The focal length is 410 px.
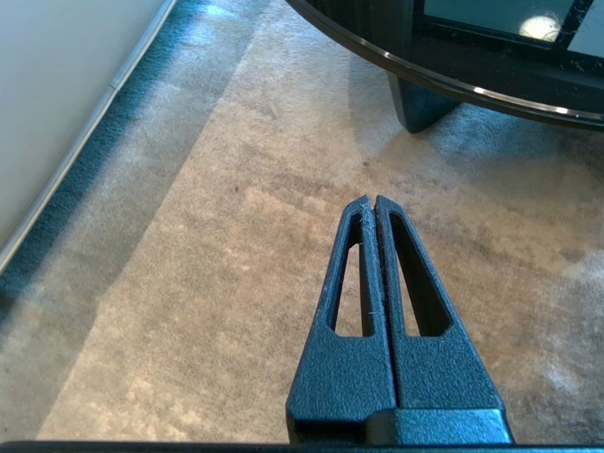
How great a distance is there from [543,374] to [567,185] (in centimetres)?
32.9

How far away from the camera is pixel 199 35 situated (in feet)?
3.272

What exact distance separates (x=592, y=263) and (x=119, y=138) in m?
0.970

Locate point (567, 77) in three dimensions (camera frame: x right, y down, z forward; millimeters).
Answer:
(211, -119, 306)

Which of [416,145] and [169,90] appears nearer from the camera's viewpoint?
[416,145]

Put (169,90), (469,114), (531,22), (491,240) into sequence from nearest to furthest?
(531,22) → (491,240) → (469,114) → (169,90)

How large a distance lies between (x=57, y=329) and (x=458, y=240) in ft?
2.524

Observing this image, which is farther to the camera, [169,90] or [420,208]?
[169,90]

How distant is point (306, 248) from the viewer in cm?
75.0

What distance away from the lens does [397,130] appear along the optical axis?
794 millimetres

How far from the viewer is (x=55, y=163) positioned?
0.763 m

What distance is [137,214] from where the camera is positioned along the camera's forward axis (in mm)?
857

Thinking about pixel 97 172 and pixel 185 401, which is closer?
pixel 185 401

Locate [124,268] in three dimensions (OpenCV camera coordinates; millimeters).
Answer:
(-343, 81, 820)

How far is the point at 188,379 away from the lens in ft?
2.352

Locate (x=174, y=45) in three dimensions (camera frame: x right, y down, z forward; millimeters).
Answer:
(-302, -432, 1004)

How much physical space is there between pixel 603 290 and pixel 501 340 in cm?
18.7

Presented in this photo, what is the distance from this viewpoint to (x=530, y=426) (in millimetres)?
581

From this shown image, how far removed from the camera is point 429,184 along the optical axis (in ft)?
2.427

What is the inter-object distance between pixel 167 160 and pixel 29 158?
245 millimetres

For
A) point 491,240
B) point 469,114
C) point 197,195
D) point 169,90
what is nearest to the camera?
point 491,240

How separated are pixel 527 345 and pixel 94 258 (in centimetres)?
81.4

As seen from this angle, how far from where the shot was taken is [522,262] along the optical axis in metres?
0.659
